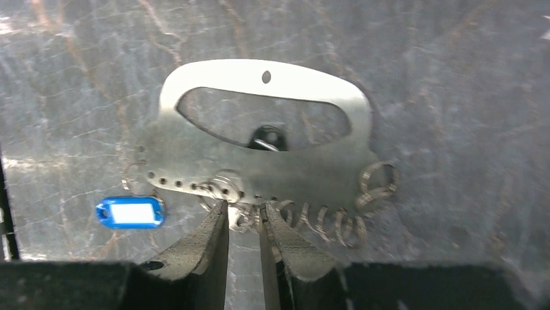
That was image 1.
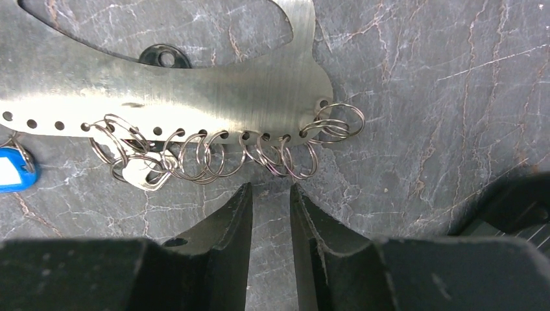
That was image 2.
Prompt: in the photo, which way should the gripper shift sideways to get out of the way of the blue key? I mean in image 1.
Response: right

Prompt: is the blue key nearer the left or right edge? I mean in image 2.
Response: left

